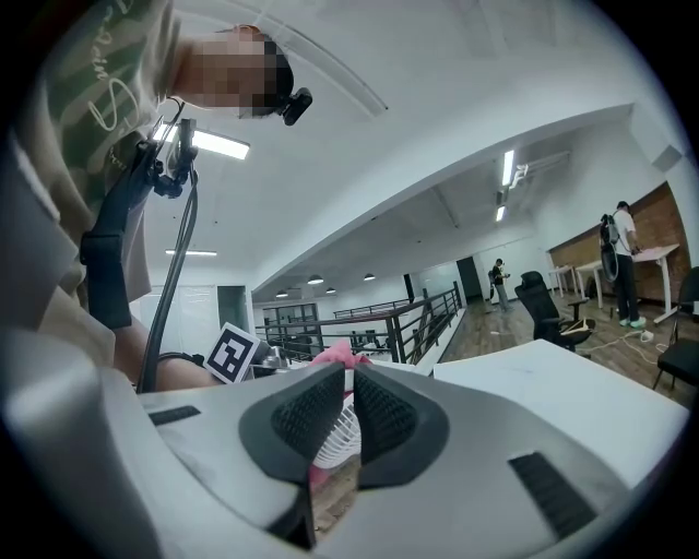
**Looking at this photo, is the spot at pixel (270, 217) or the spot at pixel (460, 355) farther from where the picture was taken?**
the spot at pixel (270, 217)

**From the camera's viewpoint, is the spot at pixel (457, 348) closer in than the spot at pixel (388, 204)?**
no

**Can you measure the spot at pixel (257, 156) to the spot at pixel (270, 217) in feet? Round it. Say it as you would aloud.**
six feet

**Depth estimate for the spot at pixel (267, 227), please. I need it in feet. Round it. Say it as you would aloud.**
thirteen feet

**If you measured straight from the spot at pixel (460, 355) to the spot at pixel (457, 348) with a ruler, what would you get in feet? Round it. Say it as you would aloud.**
one foot

